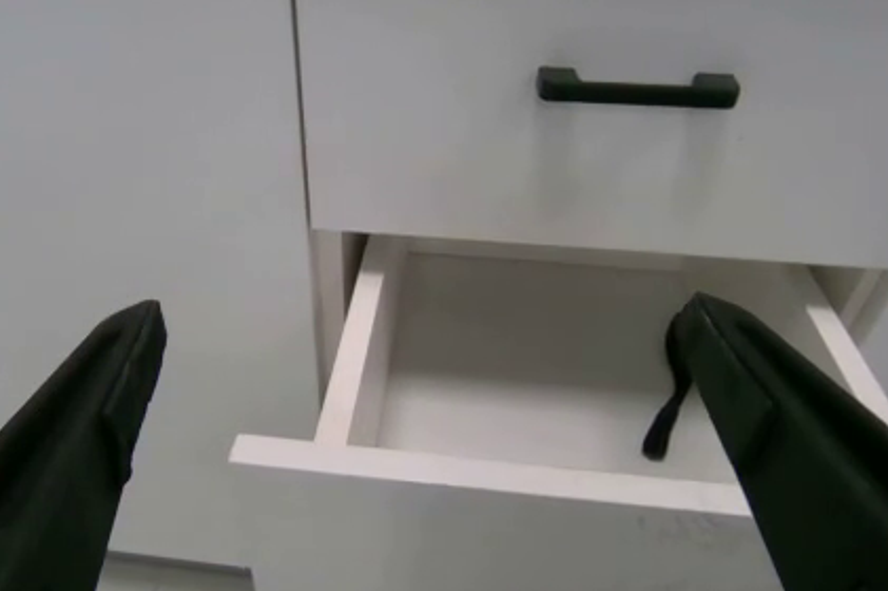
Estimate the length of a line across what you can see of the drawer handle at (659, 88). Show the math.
True size ≈ 10.5 cm
Edge pixels: (536, 83), (738, 92)
Size in the image = √((738 − 536)² + (92 − 83)²) = 202 px
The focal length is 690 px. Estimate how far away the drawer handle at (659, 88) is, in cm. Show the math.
Depth = focal length × true size ÷ size in the image = 690 × 10.5 ÷ 202 = 35.9 cm
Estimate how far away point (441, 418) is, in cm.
56.4
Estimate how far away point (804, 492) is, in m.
0.097
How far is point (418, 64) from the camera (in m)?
0.377
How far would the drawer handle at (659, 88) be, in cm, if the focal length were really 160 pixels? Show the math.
Depth = focal length × true size ÷ size in the image = 160 × 10.5 ÷ 202 = 8.3 cm
